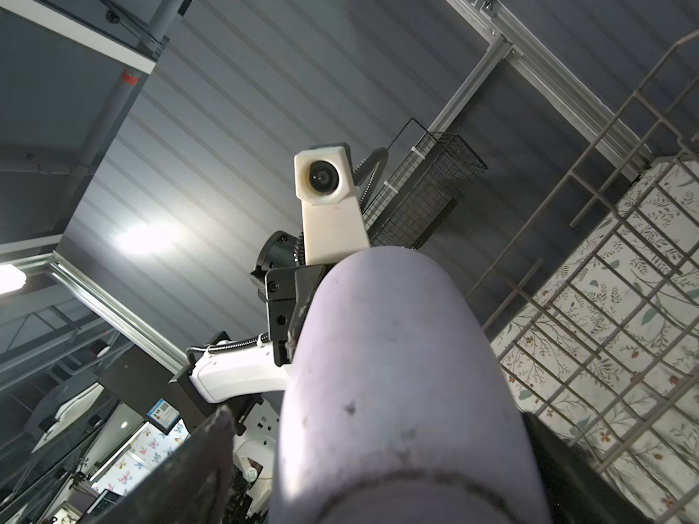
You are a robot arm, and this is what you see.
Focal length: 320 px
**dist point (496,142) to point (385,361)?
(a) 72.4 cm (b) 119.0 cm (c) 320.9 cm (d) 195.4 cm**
(a) 72.4 cm

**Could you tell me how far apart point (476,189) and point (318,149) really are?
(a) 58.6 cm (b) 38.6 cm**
(a) 58.6 cm

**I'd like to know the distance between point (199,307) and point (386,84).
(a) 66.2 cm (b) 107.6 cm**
(a) 66.2 cm

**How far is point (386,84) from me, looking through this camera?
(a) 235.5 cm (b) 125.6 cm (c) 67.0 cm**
(c) 67.0 cm

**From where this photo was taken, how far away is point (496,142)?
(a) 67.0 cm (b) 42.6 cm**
(a) 67.0 cm

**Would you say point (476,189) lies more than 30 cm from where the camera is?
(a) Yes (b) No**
(a) Yes

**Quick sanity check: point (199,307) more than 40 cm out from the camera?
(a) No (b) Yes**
(b) Yes

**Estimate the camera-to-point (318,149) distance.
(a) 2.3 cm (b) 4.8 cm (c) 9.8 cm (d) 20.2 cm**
(d) 20.2 cm

